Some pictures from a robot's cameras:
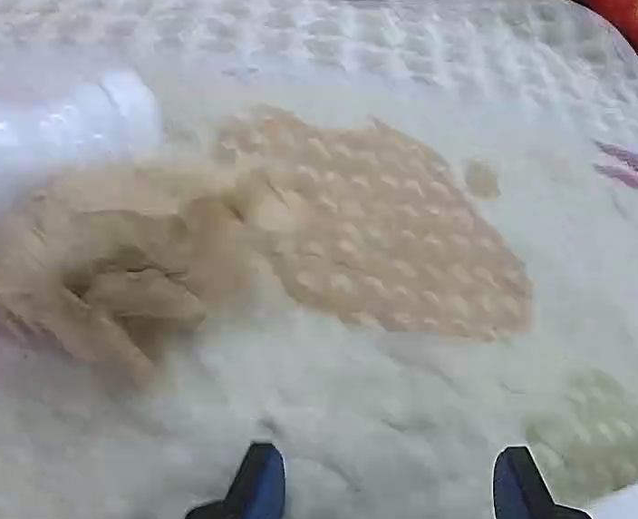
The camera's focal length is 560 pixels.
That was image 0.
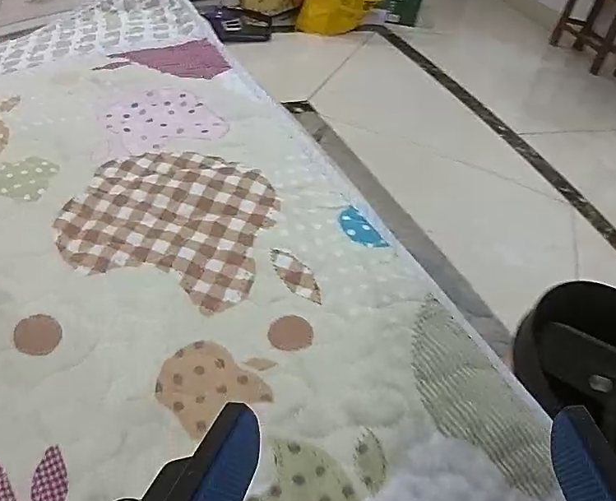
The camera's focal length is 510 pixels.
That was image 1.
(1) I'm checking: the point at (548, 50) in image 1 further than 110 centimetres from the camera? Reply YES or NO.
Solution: YES
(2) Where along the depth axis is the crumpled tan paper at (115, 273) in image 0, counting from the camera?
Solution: It's roughly 12.2 centimetres from the lens.
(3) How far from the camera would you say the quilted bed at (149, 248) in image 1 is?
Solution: Maybe 27.0 centimetres.
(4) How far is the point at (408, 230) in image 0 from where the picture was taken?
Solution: That's 19.2 centimetres.
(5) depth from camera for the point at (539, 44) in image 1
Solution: It's roughly 231.5 centimetres from the lens.
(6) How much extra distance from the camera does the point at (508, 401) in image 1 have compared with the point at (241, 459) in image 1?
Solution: My estimate is 12.2 centimetres.
